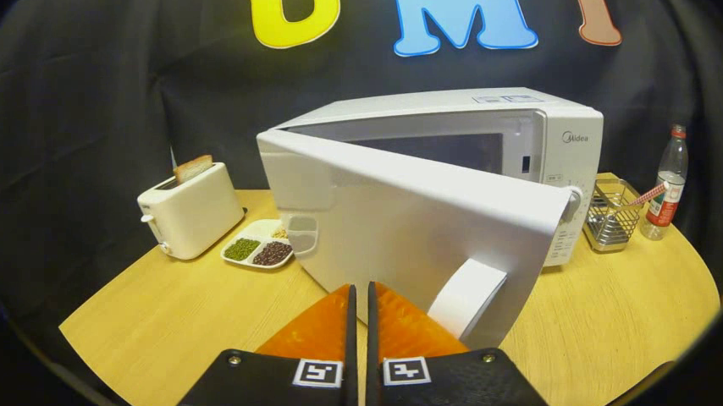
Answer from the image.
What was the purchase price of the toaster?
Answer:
The price of the toaster cannot be determined from this photo.
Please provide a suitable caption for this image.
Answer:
A robotic gripper before a partly open microwave on a wooden tabletop.
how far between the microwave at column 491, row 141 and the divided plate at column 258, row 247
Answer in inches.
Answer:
Roughly 16.8 inches in a straight line.
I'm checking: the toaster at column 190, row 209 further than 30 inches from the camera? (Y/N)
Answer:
N
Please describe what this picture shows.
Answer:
A gripper with orange fingers faces a white microwave with its door ajar on a wooden table, with a toaster holding bread and a divided dish of beans to the left, a wire basket and a clear bottle to the right, and colourful letters on a dark backdrop behind.
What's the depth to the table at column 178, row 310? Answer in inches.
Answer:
Roughly 13.4 inches.
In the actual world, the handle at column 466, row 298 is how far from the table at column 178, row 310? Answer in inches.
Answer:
Around 17.3 inches, point to point.
